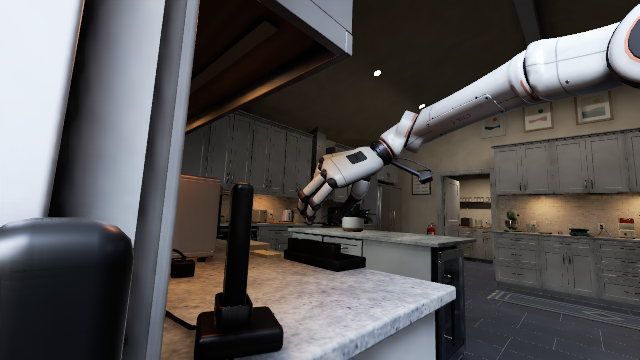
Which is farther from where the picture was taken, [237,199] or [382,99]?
[382,99]

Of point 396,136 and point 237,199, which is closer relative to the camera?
point 237,199

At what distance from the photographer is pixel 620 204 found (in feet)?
13.183

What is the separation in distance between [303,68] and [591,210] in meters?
5.717

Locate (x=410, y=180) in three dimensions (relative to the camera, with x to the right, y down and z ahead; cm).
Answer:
(214.9, 1.2, 638.2)

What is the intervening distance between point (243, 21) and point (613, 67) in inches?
18.83

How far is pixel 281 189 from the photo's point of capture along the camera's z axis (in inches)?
166.12

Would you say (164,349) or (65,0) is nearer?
(65,0)

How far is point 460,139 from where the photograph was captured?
5712 millimetres

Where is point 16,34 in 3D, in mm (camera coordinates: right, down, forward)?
(-71, -34, 63)

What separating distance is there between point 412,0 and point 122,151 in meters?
3.870

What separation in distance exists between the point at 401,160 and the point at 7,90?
6883 mm

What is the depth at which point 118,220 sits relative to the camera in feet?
0.279

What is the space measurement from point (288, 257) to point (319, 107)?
3966 mm

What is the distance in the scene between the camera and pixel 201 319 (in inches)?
12.10

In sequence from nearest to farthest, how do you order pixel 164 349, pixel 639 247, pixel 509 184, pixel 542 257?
pixel 164 349
pixel 639 247
pixel 542 257
pixel 509 184

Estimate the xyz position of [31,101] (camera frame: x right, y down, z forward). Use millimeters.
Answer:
(-69, -19, 64)

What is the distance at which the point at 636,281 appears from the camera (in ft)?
11.233

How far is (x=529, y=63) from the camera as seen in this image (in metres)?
0.360

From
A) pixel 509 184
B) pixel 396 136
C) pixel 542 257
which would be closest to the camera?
pixel 396 136

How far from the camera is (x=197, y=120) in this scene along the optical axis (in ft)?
2.845

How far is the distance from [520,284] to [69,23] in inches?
218.10

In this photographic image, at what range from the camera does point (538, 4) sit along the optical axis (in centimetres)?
351.5
